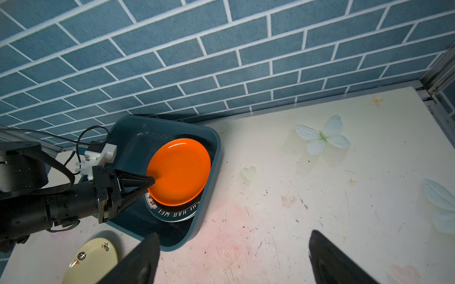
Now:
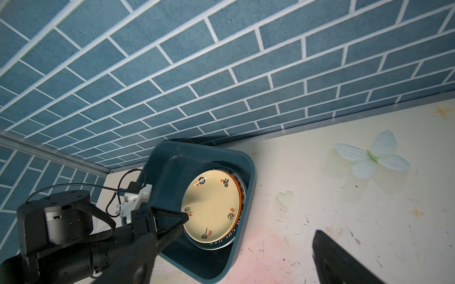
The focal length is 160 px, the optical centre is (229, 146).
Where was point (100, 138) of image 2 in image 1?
[47, 107]
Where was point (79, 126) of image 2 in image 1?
[17, 90]
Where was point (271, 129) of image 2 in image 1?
[240, 110]
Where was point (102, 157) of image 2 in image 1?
[51, 132]
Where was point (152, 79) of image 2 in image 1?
[112, 38]
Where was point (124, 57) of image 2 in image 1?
[76, 5]
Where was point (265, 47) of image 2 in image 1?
[233, 19]
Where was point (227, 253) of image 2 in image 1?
[188, 223]
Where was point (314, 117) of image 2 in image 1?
[279, 100]
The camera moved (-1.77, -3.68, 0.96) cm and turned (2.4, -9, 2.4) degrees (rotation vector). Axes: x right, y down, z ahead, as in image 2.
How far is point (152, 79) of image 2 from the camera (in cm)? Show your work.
Same point in image 1: (112, 38)
Lens distortion: small, but non-square pixels can throw off triangulation
Depth ≈ 31.4 cm
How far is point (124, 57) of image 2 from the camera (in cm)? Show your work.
Same point in image 1: (76, 5)
Lens distortion: small, but non-square pixels can throw off triangulation
Depth ≈ 27.8 cm
